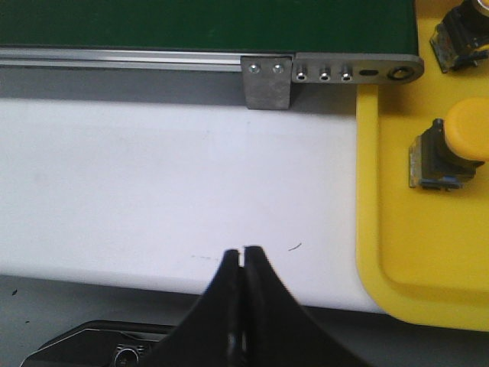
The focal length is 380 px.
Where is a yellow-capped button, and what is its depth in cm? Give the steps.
Pixel: (466, 124)
Edge pixels: (466, 99), (466, 158)
Apparent size = 158 - 99 = 59 px
Actual size: about 3.4 cm
Distance = focal length * actual size / apparent size = 380 * 3.4 / 59 = 21.9 cm
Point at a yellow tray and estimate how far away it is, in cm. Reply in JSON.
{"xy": [423, 238], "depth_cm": 26.2}
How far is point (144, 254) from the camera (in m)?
0.276
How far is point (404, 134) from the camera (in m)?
0.288
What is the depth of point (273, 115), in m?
0.302
